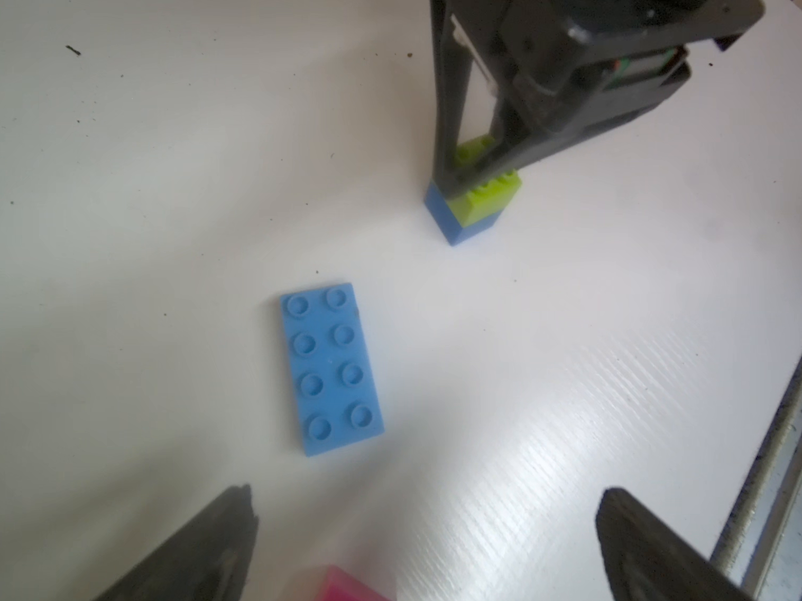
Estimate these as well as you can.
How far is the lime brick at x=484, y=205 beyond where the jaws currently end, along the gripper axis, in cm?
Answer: 12.0cm
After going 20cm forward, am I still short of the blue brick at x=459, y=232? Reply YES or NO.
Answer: NO
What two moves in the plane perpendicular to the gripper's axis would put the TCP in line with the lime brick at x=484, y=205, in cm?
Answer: 3.0cm right, 4.9cm up
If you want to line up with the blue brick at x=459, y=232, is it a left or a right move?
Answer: Right
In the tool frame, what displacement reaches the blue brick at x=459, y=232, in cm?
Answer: 1.8cm right, 3.5cm up, 12.3cm forward
